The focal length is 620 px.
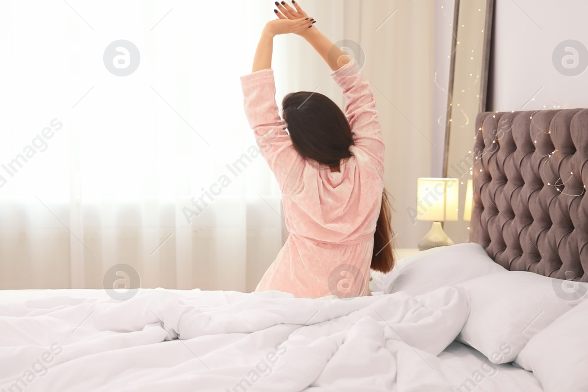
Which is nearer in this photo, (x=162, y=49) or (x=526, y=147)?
(x=526, y=147)

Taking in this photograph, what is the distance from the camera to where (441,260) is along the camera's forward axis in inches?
94.1

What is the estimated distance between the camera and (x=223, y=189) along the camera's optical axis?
3.55m

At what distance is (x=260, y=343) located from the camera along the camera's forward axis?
5.36 feet

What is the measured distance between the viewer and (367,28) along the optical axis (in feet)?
11.9

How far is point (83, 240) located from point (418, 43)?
224 cm

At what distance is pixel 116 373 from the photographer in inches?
57.0

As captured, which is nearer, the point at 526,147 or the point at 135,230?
the point at 526,147

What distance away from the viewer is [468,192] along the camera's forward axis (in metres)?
3.11

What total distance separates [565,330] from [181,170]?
232 centimetres

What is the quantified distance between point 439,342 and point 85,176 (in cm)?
231

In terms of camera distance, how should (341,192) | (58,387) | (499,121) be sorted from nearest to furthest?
(58,387), (341,192), (499,121)

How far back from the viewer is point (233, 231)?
3543mm

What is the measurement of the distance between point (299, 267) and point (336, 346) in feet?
2.01

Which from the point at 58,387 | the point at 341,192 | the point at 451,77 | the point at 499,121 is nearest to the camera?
the point at 58,387

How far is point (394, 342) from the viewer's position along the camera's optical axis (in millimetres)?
1669

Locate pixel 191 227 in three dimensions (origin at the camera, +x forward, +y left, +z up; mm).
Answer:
(3511, 589, -179)

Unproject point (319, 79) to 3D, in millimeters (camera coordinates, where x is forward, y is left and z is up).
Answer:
(3596, -145, 673)

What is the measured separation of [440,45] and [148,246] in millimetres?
2011

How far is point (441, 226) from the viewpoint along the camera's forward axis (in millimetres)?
3073

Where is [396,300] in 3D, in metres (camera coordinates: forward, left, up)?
(1.88, -0.30, -0.31)

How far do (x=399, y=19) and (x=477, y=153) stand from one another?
1.25 metres

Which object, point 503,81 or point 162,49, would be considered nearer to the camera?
point 503,81
